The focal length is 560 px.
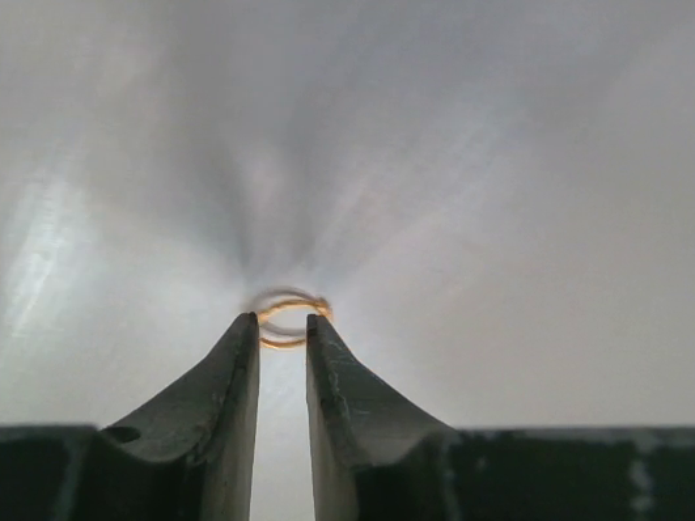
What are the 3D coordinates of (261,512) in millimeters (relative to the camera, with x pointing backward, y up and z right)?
(-270, -122, -42)

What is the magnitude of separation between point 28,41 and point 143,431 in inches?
3.10

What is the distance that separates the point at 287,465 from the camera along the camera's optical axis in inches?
9.35

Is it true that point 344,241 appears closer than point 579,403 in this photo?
Yes

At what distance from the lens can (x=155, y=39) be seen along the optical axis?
0.10 meters

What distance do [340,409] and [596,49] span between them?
91 mm

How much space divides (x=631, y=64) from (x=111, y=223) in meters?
0.12

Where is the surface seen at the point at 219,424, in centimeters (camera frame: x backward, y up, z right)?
(-7.5, -2.2, -1.8)

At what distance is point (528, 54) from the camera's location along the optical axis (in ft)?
0.39

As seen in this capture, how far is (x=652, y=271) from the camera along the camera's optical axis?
6.87 inches

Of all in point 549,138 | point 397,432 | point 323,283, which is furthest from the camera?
point 323,283

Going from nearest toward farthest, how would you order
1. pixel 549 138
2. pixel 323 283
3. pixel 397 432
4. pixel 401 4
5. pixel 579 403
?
pixel 397 432, pixel 401 4, pixel 549 138, pixel 323 283, pixel 579 403

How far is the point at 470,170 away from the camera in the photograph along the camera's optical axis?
0.455 feet

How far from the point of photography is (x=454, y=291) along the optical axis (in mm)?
170

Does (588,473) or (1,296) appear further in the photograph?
(1,296)

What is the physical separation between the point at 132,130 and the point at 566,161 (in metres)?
0.10

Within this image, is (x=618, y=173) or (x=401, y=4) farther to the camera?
(x=618, y=173)

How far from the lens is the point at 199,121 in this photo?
118mm

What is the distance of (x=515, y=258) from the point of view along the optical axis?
16.3 centimetres

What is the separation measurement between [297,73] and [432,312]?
8.9cm

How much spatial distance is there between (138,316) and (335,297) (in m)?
0.06

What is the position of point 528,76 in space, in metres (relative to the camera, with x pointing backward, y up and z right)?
(-0.123, 0.039, 0.038)

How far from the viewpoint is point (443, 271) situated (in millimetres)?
163
